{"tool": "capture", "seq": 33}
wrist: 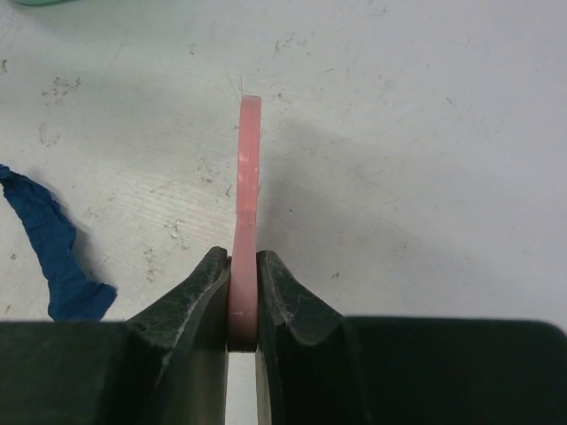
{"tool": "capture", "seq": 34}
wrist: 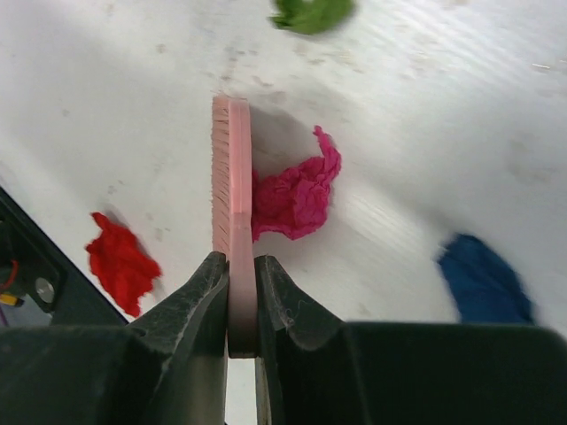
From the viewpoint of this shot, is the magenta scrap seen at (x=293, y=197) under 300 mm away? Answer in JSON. {"answer": true}
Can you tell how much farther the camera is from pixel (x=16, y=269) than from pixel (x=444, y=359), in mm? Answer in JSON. {"answer_mm": 378}
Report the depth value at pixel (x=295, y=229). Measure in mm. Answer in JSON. {"answer_mm": 240}
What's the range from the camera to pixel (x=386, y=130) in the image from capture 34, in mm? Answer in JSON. {"answer_mm": 221}
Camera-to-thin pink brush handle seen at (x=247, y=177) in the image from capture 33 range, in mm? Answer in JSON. {"answer_mm": 169}
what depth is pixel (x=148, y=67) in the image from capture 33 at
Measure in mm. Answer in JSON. {"answer_mm": 345}
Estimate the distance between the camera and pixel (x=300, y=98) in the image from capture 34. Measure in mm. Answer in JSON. {"answer_mm": 237}
